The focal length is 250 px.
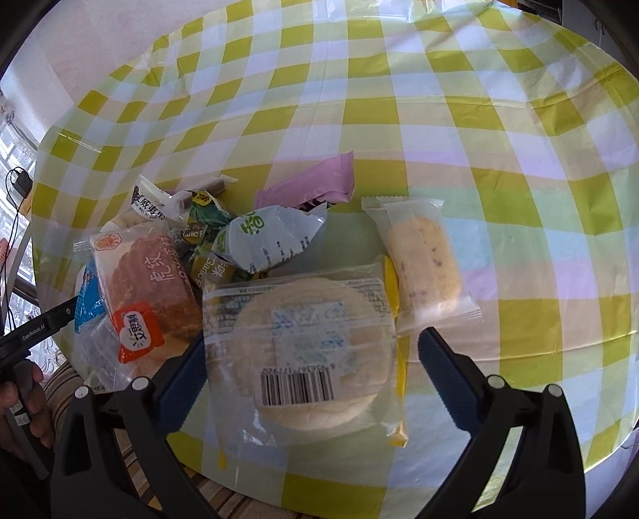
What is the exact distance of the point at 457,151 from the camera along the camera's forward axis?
172mm

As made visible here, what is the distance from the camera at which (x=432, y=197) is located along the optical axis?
0.158 meters

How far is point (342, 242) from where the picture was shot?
15.6 centimetres

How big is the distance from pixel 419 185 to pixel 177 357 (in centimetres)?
18.2

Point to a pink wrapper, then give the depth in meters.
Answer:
(311, 184), 0.139 meters

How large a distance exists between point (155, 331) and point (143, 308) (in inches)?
0.51

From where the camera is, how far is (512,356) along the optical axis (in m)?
0.103

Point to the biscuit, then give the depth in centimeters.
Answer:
(423, 264), 12.1 centimeters

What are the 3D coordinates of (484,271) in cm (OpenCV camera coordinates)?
(10.3, 0.5, 12.9)

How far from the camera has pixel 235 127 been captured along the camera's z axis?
0.834 feet

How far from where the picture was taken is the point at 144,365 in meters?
0.086

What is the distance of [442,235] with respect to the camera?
125 mm

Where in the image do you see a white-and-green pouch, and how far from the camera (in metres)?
[271, 235], 0.114 metres

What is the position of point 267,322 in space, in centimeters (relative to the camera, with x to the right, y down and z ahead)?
(-1.9, 2.2, 8.7)

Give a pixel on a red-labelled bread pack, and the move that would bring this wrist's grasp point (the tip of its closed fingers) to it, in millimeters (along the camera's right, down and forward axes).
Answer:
(140,288), offset (-90, -24, -30)

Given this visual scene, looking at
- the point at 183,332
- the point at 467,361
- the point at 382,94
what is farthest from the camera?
the point at 382,94

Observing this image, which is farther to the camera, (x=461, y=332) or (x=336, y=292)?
(x=461, y=332)

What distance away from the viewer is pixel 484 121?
0.175 meters

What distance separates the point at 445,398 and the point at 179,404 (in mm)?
99

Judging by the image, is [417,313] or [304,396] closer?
[304,396]

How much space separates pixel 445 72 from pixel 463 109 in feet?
0.259
